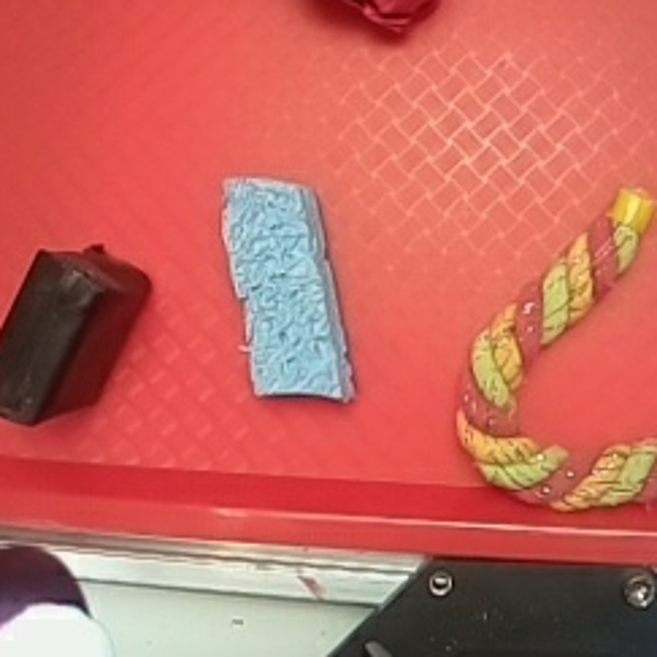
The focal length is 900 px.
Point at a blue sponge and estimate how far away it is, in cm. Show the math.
Location: (285, 287)
Opposite edges: (263, 179), (307, 397)
Size in the image = sqrt((307 - 263)^2 + (397 - 179)^2) = 222 px
Physical size: about 6.9 cm
Distance = focal length * physical size / size in the image = 900 * 6.9 / 222 = 28.0 cm
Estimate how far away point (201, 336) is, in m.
0.291
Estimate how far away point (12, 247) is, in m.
0.296
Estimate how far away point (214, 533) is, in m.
0.269
